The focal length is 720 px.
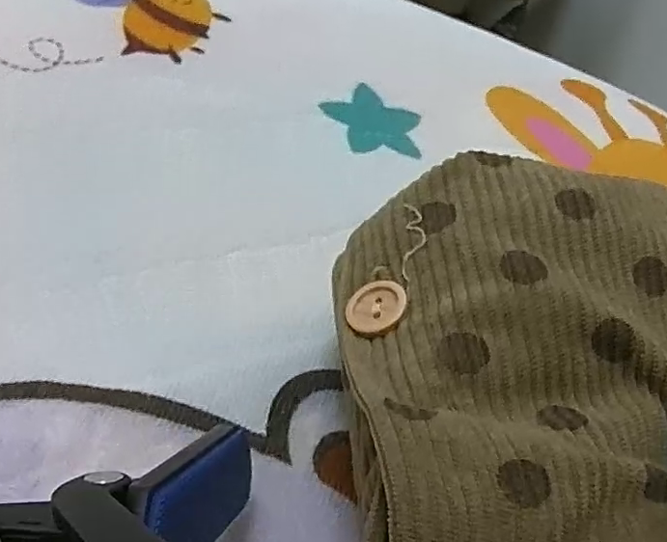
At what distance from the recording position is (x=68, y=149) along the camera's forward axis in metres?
0.223

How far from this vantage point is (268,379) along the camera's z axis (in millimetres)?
188

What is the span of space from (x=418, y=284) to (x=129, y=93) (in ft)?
0.528

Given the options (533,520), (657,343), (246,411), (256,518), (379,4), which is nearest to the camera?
(533,520)

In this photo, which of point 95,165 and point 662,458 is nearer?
point 662,458

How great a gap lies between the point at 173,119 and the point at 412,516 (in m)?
0.183

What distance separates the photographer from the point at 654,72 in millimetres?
1137

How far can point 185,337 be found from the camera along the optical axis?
18.8 centimetres

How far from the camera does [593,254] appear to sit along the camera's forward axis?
14.1 centimetres

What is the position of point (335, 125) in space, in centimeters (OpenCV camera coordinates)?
(0.0, -5.7, 28.3)

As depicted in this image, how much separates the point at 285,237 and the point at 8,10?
0.513 feet

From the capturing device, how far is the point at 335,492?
16.9cm

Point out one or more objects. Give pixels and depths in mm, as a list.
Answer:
- cartoon-print padded mat (4, 203): 199 mm
- round wooden button (375, 306): 138 mm

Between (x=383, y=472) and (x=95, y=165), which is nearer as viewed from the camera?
(x=383, y=472)

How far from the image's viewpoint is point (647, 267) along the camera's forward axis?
0.140 m

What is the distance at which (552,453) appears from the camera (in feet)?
0.380

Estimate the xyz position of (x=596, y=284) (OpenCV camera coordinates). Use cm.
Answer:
(5.2, 0.3, 13.8)

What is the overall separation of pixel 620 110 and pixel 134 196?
0.879 ft
